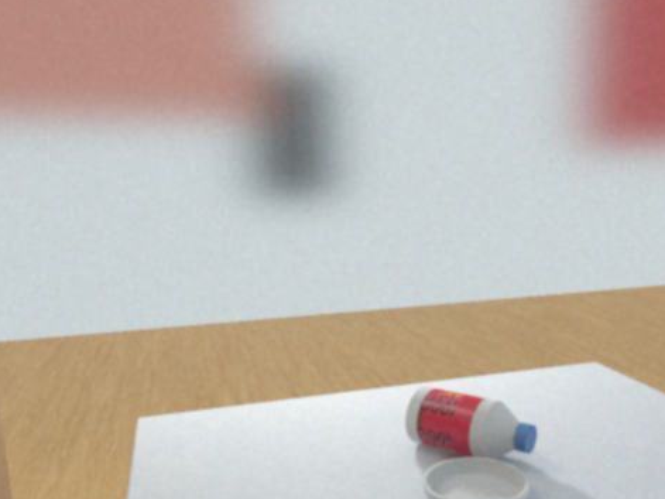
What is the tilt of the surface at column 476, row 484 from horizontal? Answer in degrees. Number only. 0
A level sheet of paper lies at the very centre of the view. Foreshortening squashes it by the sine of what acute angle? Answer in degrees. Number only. 7
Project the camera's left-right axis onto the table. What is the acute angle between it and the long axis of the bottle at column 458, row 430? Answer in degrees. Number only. 40
